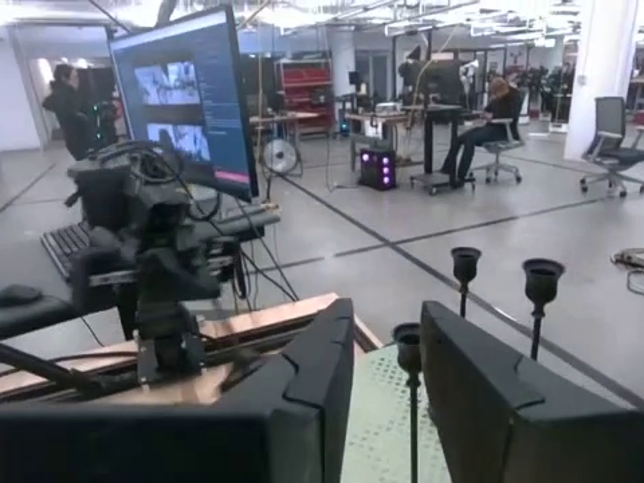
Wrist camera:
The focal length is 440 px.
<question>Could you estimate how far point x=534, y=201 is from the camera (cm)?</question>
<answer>Point x=534, y=201 sits about 450.3 cm away.</answer>
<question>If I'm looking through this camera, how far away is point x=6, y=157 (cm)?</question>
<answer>Its depth is about 569.2 cm.</answer>
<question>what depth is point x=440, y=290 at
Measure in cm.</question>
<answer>Somewhere near 287.9 cm.</answer>
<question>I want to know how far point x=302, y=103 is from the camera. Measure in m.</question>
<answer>Its depth is about 5.753 m.</answer>
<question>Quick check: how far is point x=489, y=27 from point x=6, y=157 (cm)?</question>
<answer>It's about 632.0 cm.</answer>
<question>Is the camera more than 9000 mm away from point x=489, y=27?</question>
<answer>No</answer>
